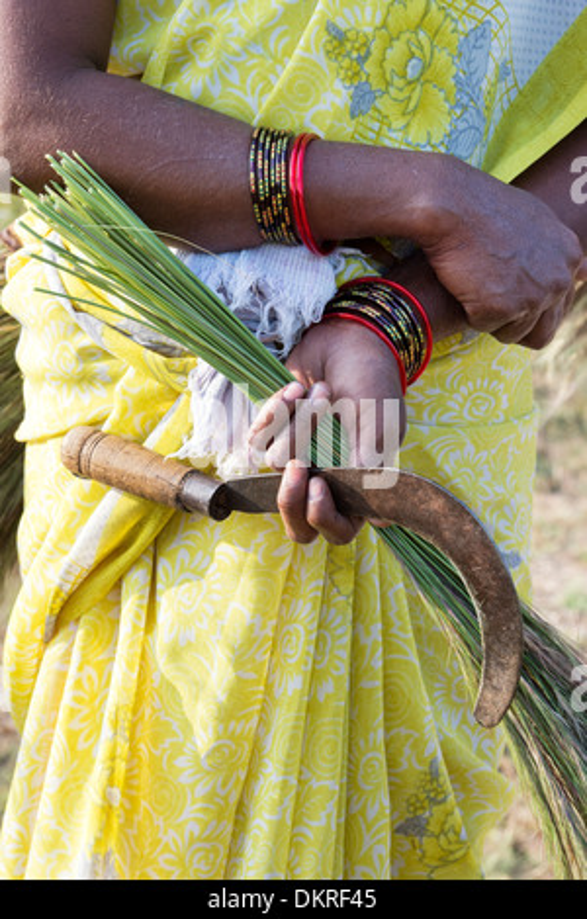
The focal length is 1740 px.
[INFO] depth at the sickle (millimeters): 899
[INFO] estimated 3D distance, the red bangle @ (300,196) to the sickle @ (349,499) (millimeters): 166
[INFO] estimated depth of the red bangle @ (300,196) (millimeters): 927
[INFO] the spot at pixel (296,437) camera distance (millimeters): 907
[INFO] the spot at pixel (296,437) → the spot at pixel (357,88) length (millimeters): 206
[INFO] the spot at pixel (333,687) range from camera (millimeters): 999
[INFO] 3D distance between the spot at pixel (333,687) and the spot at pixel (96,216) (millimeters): 299
